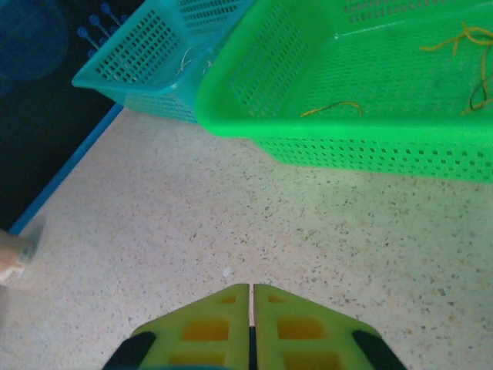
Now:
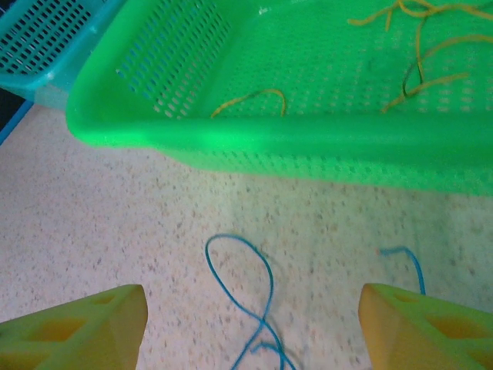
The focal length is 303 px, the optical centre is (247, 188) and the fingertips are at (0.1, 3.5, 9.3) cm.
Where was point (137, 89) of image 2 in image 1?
[239, 97]
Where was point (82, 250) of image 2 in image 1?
[178, 226]
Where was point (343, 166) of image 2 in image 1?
[421, 159]
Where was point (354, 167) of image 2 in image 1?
[432, 159]
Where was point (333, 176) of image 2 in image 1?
[409, 169]
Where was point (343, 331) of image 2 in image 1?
[415, 290]
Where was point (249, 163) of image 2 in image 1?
[338, 155]
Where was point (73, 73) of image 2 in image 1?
[189, 84]
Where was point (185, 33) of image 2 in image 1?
[275, 54]
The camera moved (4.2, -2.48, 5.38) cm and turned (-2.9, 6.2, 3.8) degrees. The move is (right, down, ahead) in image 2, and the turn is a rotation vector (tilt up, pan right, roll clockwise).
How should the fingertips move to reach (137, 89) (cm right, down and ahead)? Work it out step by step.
Same point in image 1: (239, 97)
Lens distortion: small
With the camera's turn undone = (239, 97) rotated by (2.9, -6.2, -3.8) degrees = (199, 81)
Shift in x = 199 - 137 = 62 px
Pixels from centre = 199 - 247 = -48 px
Depth = (focal length · move right - pixels from centre · move ahead) / shift = (303 · 4.2 - (-48) · 5.38) / 62 = (1272.6 - (-258.24)) / 62 = 1530.84 / 62 = 24.7 cm
Right of the camera = (x - centre x) · depth / focal length = (137 - 247) · 24.7 / 303 = -9.0 cm
Down from the camera = (y - centre y) · depth / focal length = (89 - 188) · 24.7 / 303 = -8.1 cm
Offset = (right, down, depth) - fingertips = (-9.0, -8.1, 24.7) - (0.1, 3.5, 9.3) = (-9.1, -11.6, 15.4) cm
Between the fingers? no
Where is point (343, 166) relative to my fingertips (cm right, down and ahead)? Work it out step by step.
Same point in image 1: (421, 159)
Lens distortion: small, but there's too little parallax to triangulate reliably
Estimated depth ≈ 14.8 cm
Right of the camera = (x - centre x) · depth / focal length = (343 - 247) · 14.8 / 303 = 4.7 cm
Down from the camera = (y - centre y) · depth / focal length = (166 - 188) · 14.8 / 303 = -1.1 cm
Offset = (right, down, depth) - fingertips = (4.7, -1.1, 14.8) - (0.1, 3.5, 9.3) = (4.6, -4.6, 5.5) cm
Between the fingers? no
